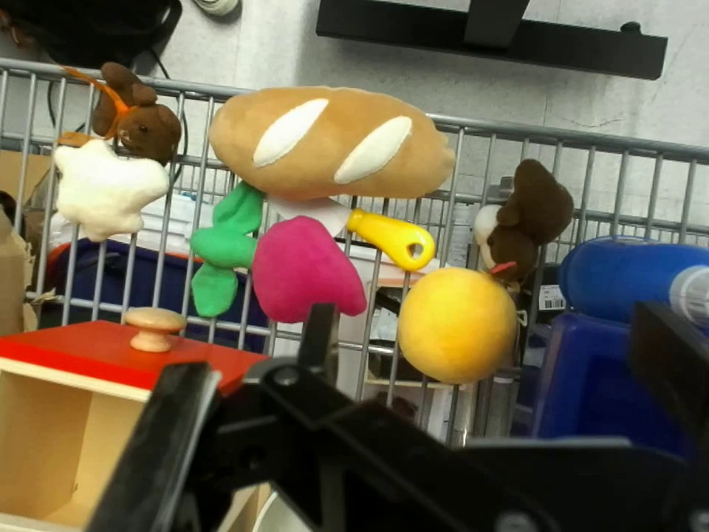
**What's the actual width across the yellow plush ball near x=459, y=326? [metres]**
0.066 metres

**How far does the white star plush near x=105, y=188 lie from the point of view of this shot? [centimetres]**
Estimated at 32.4 centimetres.

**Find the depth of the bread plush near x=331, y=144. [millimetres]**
Somewhere near 287 millimetres.

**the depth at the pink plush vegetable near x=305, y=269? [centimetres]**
It's roughly 30.5 centimetres from the lens.

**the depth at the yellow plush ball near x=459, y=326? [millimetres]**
Roughly 286 millimetres from the viewpoint.

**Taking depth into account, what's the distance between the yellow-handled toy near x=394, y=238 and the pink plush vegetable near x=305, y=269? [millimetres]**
It comes to 58 millimetres.

